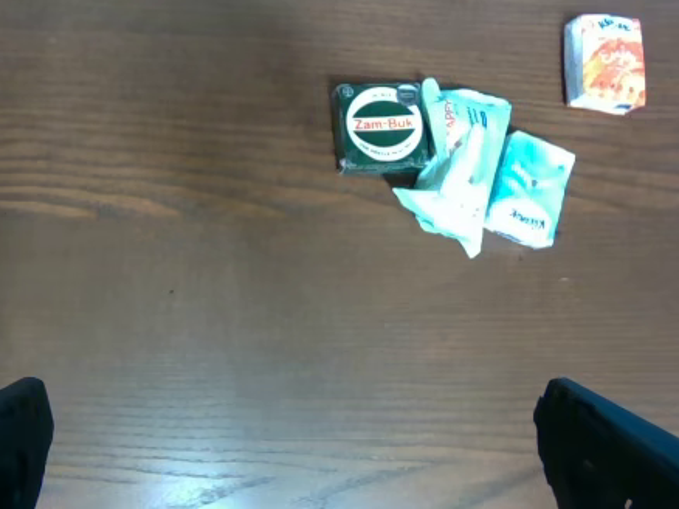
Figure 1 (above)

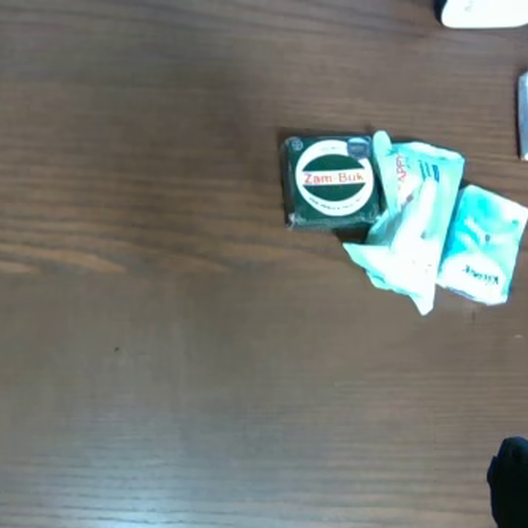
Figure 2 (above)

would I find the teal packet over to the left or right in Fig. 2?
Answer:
Right.
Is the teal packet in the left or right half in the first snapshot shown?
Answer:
Right.
